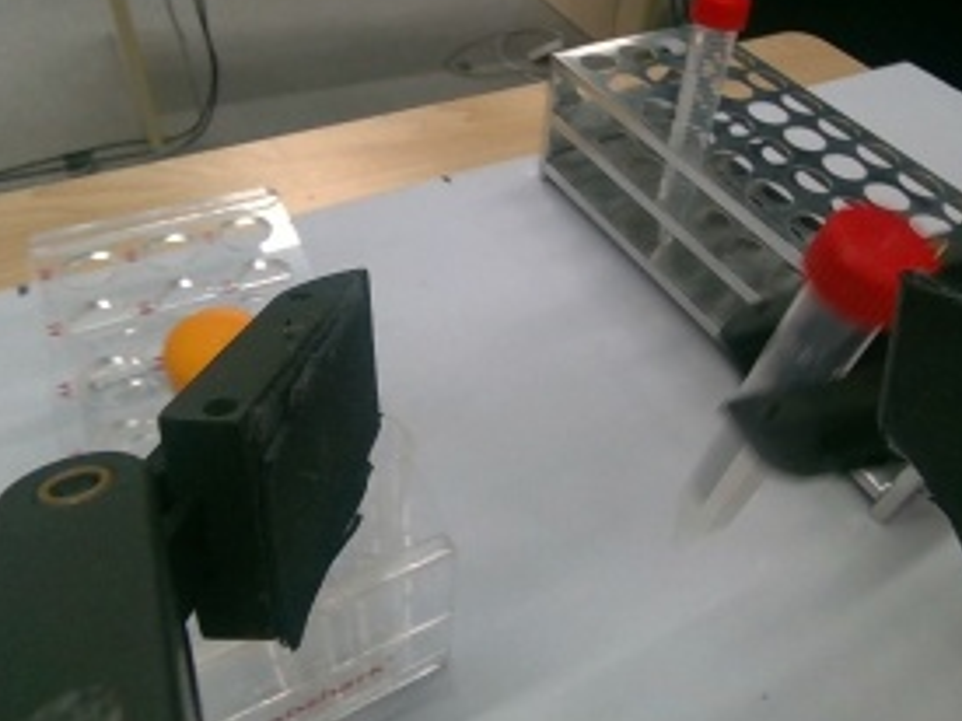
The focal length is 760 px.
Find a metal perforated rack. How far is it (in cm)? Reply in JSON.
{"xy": [795, 162], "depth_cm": 32.2}
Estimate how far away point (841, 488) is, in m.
0.297
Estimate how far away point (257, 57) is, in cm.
185.1
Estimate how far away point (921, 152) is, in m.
0.493
